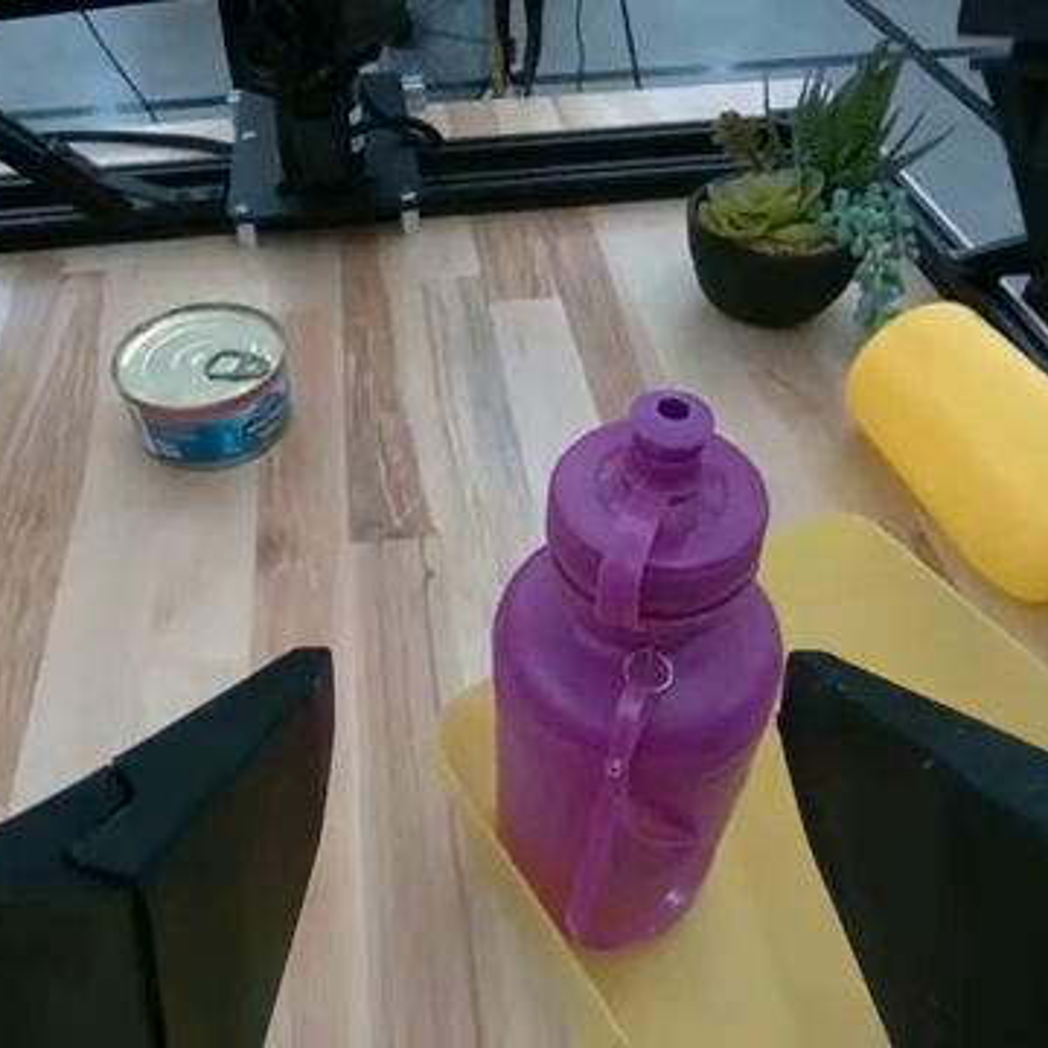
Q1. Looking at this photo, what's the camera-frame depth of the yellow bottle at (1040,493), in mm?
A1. 376

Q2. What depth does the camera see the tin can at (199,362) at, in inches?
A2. 18.5

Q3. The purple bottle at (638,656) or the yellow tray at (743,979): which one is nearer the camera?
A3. purple bottle

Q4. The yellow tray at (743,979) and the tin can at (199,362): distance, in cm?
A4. 35.9

